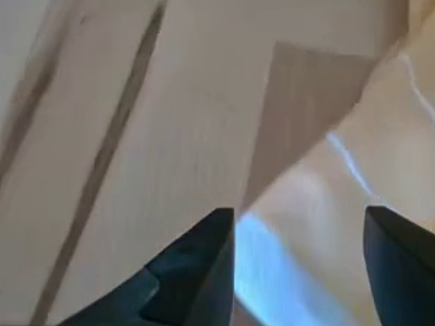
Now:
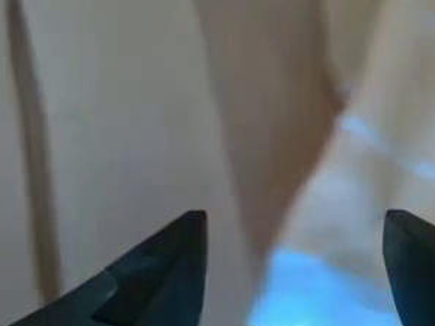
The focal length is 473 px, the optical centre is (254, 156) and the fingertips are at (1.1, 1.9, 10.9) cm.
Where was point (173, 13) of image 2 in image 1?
[255, 55]
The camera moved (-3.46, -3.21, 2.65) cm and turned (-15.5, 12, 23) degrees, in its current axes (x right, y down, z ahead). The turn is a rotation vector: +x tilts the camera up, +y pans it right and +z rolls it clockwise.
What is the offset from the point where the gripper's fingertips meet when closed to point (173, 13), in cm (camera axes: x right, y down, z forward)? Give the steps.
Match in image 1: (255, 55)
Lens distortion: small
With the camera's turn undone = (255, 55) rotated by (15.5, -12, -23) degrees = (78, -63)
Disparity in x = 78 - 173 = -95 px
Pixels from centre = 78 - 254 = -176 px
Depth = (focal length * move right - pixels from centre * move ahead) / disparity = (473 * (-3.46) - (-176) * 2.65) / (-95) = (-1636.58 - (-466.4)) / (-95) = -1170.18 / (-95) = 12.3 cm
Right of the camera = (x - centre x) * depth / focal length = (173 - 254) * 12.3 / 473 = -2.1 cm
Down from the camera = (y - centre y) * depth / focal length = (13 - 156) * 12.3 / 473 = -3.7 cm
From the fingertips = (right, down, depth) - fingertips = (-2.1, -3.7, 12.3) - (1.1, 1.9, 10.9) = (-3.2, -5.6, 1.4) cm
Would the fingertips close on that exact spot? no
